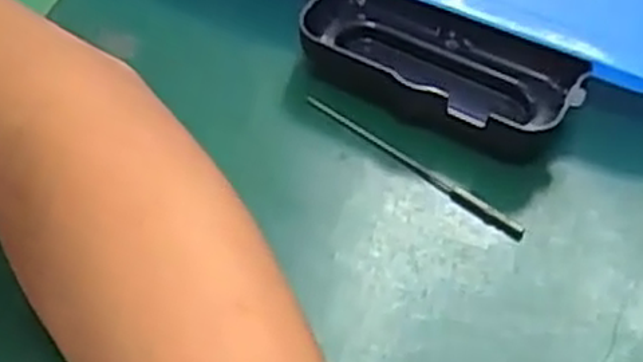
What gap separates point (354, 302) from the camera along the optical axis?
31.8 cm

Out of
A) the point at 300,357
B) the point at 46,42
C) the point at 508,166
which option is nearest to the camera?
the point at 300,357

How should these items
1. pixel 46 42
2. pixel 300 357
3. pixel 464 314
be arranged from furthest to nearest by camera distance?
pixel 464 314, pixel 46 42, pixel 300 357

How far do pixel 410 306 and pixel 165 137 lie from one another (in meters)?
0.10

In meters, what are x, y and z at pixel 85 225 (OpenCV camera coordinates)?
(-0.068, 0.013, 0.257)

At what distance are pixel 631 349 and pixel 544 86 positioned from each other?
0.370ft

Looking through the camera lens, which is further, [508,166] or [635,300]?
[508,166]

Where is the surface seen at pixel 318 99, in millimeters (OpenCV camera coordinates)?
(-1, -33, 375)

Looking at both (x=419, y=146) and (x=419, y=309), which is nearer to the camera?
(x=419, y=309)

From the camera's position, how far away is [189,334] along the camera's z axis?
237mm

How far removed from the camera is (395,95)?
0.36m

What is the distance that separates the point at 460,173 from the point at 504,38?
2.31 inches

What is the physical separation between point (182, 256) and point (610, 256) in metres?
0.16

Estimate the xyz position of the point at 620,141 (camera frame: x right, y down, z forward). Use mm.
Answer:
(117, -16, 367)

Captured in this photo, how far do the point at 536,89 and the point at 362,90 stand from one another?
7.1 cm

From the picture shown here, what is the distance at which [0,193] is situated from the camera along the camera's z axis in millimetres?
260

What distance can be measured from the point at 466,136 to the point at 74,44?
0.503 ft

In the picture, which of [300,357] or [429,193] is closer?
[300,357]

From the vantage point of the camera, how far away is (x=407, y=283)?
1.060 ft

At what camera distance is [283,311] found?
0.25m

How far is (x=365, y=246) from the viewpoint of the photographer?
0.33 metres

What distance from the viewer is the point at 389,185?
0.35m

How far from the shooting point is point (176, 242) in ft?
0.82
